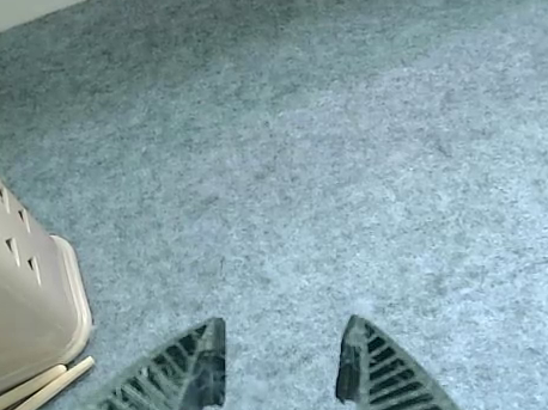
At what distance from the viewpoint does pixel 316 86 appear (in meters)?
0.32

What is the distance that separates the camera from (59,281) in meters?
0.24

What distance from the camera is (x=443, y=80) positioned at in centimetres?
30.5

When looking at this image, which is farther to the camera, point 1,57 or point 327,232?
point 1,57

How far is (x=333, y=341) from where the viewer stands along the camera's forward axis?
0.23 meters

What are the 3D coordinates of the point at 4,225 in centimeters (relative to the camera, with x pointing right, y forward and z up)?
(-10.4, 20.5, -0.8)

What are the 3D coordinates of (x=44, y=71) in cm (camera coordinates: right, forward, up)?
(-15.0, 35.6, 8.8)

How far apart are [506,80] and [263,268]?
0.17m

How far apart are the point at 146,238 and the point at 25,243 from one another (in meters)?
0.06

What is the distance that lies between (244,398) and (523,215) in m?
0.15

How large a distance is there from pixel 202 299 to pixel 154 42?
0.624 ft

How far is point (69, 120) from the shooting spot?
0.33m

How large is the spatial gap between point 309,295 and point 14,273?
12.2 cm

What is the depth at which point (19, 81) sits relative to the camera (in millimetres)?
354

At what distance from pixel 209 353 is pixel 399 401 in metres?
0.04

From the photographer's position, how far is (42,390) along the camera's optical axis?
0.23 metres

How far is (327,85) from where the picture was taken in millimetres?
315

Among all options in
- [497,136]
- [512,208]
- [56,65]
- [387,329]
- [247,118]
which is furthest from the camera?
[56,65]

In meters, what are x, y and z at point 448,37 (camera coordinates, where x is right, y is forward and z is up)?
(0.101, 0.323, 0.097)

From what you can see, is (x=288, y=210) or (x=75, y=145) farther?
(x=75, y=145)

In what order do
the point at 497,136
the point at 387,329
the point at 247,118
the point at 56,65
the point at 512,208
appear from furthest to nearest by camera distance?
the point at 56,65
the point at 247,118
the point at 497,136
the point at 512,208
the point at 387,329

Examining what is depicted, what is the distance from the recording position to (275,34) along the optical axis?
346 mm

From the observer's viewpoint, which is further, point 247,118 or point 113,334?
point 247,118
